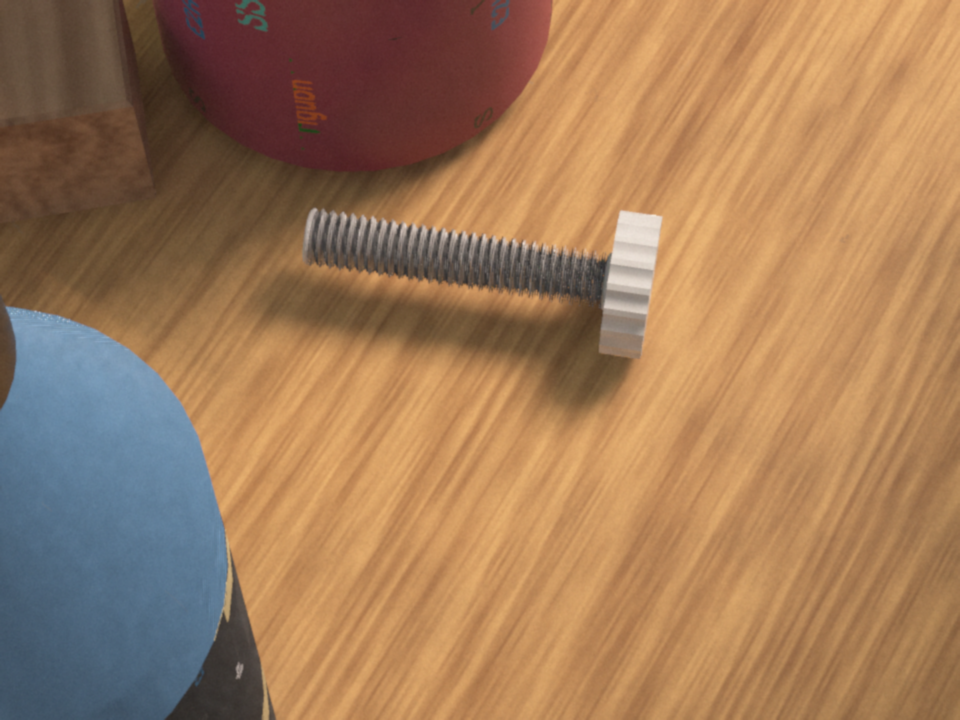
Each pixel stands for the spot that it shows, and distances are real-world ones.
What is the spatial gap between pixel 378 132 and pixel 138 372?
16.9 cm

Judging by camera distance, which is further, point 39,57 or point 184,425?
point 39,57

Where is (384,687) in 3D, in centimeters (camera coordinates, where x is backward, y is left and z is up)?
(-42.9, 1.8, -6.2)

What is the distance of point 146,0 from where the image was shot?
50.1 cm

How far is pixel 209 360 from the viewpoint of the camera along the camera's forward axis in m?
0.46

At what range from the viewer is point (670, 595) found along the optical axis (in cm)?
43.7

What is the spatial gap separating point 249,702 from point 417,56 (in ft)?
0.48

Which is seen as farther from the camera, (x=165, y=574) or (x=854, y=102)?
(x=854, y=102)

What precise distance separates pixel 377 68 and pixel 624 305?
2.62 inches

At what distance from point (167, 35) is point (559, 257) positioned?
0.09m

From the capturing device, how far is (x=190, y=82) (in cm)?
47.2

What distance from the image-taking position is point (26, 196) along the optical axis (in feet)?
1.53

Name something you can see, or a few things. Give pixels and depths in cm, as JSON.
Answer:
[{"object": "bolt", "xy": [503, 265], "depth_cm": 45.0}]

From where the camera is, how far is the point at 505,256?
0.45 meters

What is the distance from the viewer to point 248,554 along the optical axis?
441mm

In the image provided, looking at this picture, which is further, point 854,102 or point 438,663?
point 854,102

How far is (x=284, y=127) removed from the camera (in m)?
0.46

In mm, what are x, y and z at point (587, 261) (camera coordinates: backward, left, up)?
(-454, -22, 20)
